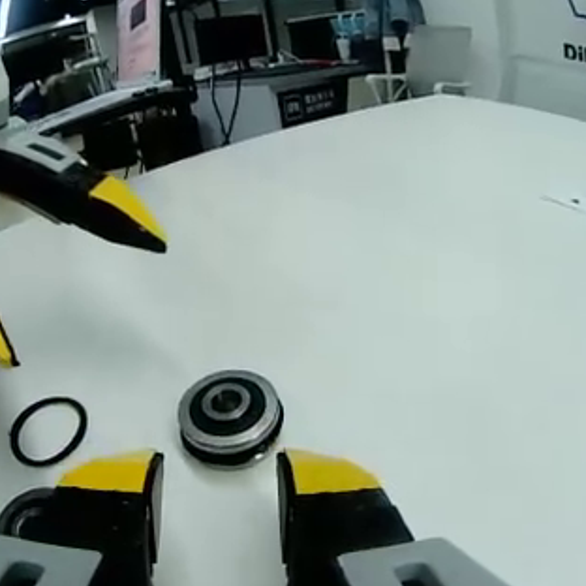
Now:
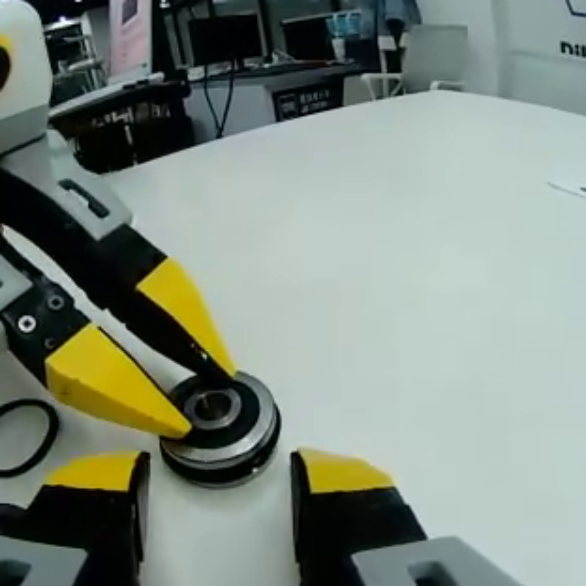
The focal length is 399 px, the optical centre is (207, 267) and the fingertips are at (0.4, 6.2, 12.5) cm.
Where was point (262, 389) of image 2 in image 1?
[267, 387]
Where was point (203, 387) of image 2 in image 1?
[218, 384]
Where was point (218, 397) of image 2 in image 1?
[231, 393]
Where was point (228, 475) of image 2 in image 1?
[238, 459]
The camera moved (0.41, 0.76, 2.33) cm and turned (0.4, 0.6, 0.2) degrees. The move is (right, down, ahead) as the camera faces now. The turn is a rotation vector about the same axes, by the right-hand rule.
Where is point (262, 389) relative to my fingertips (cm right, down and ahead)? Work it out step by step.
Same point in image 1: (267, 387)
Lens distortion: small
With the camera's turn undone = (267, 387) rotated by (-0.4, -0.6, -0.2) degrees = (263, 390)
Parallax in x = 263 - 262 = 1 px, too small to triangulate
Depth by eye ≈ 13.2 cm
Right of the camera ≈ 1.9 cm
Down from the camera ≈ 4.2 cm
From the fingertips = (right, down, depth) - fingertips = (1.9, 4.2, 13.2) - (0.4, 6.2, 12.5) = (1.5, -2.0, 0.7) cm
Between the fingers? no
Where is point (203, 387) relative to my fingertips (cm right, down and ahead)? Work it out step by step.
Same point in image 1: (218, 384)
Lens distortion: small
With the camera's turn undone = (218, 384) rotated by (-0.4, -0.6, -0.2) degrees = (214, 387)
Parallax in x = 214 - 203 = 11 px
Pixels from centre = 214 - 207 = 7 px
Depth = (focal length · move right - pixels from centre · move ahead) / parallax = (399 · 0.41 - 7 · 2.33) / 11 = (163.59 - 16.31) / 11 = 147.28 / 11 = 13.4 cm
Right of the camera = (x - centre x) · depth / focal length = (203 - 207) · 13.4 / 399 = -0.1 cm
Down from the camera = (y - centre y) · depth / focal length = (387 - 267) · 13.4 / 399 = 4.0 cm
From the fingertips = (right, down, depth) - fingertips = (-0.1, 4.0, 13.4) - (0.4, 6.2, 12.5) = (-0.5, -2.2, 0.9) cm
Between the fingers? no
